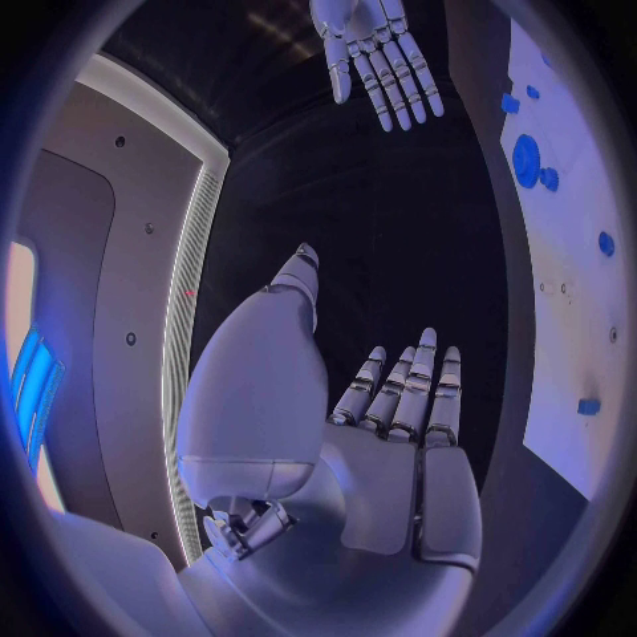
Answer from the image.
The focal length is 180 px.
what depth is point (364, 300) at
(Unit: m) Roughly 0.591 m from the viewpoint.
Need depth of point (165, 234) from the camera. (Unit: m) Close to 0.985 m.
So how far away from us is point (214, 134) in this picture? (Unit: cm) The depth is 99.2 cm.
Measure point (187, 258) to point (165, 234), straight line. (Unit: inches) Close to 9.6 in.
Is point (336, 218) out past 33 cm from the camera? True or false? True.
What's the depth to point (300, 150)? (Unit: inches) It's about 29.3 in away.
